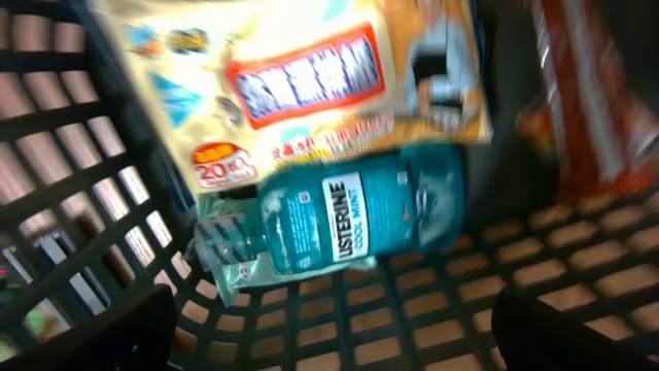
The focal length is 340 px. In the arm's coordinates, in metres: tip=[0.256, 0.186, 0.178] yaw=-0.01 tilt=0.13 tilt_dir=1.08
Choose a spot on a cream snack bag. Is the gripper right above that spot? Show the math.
Cream snack bag: at (308, 83)
Going straight down, the gripper lands at: (318, 175)
Offset right in the picture ~ -0.006 m
Offset up in the picture ~ 0.055 m
Picture right, in the arm's axes = (cos(yaw), sin(yaw)) = (cos(-0.01), sin(-0.01)) = (1.000, -0.010)
Picture up, in the arm's axes = (-sin(yaw), cos(yaw)) = (0.010, 1.000)
Move = offset right * picture right + offset up * picture up = -0.006 * (1.000, -0.010) + 0.055 * (0.010, 1.000) = (-0.005, 0.055) m
Target = tip + move = (0.256, 0.186) + (-0.005, 0.055) = (0.251, 0.241) m
Distance to move = sqrt((-0.005)**2 + 0.055**2) = 0.055 m
Lined up (within 0.02 m)? 0.055 >= 0.02, so no
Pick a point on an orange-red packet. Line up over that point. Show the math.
Orange-red packet: at (587, 113)
Going straight down, the gripper lands at: (318, 175)
Offset right in the picture ~ 0.177 m
Offset up in the picture ~ 0.038 m
Picture right, in the arm's axes = (cos(yaw), sin(yaw)) = (cos(-0.01), sin(-0.01)) = (1.000, -0.010)
Picture up, in the arm's axes = (-sin(yaw), cos(yaw)) = (0.010, 1.000)
Move = offset right * picture right + offset up * picture up = 0.177 * (1.000, -0.010) + 0.038 * (0.010, 1.000) = (0.177, 0.036) m
Target = tip + move = (0.256, 0.186) + (0.177, 0.036) = (0.433, 0.222) m
Distance to move = sqrt(0.177**2 + 0.036**2) = 0.181 m
Lined up before moving (within 0.02 m)? 0.181 >= 0.02, so no
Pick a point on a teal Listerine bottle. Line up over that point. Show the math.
Teal Listerine bottle: at (350, 215)
Going straight down, the gripper lands at: (318, 175)
Offset right in the picture ~ 0.020 m
Offset up in the picture ~ -0.024 m
Picture right, in the arm's axes = (cos(yaw), sin(yaw)) = (cos(-0.01), sin(-0.01)) = (1.000, -0.010)
Picture up, in the arm's axes = (-sin(yaw), cos(yaw)) = (0.010, 1.000)
Move = offset right * picture right + offset up * picture up = 0.020 * (1.000, -0.010) + (-0.024) * (0.010, 1.000) = (0.020, -0.024) m
Target = tip + move = (0.256, 0.186) + (0.020, -0.024) = (0.276, 0.162) m
Distance to move = sqrt(0.020**2 + (-0.024)**2) = 0.031 m
Lined up before moving (within 0.02 m)? 0.031 >= 0.02, so no
